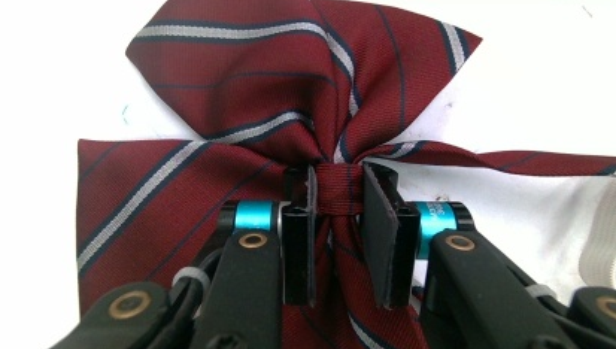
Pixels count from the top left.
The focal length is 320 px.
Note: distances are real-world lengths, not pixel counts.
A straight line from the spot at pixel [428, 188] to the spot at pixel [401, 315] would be 1.6 in long.
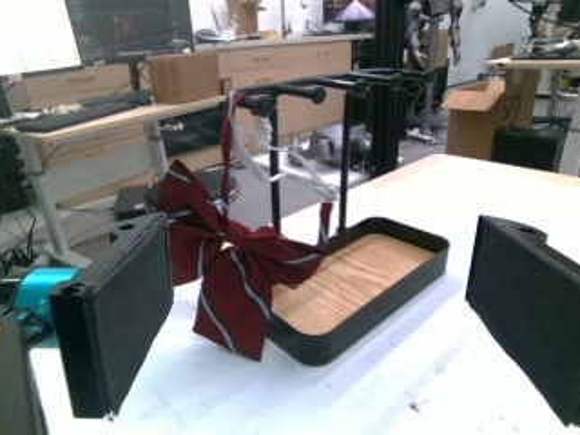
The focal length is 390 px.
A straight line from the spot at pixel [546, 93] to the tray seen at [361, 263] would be 173.4 in long.
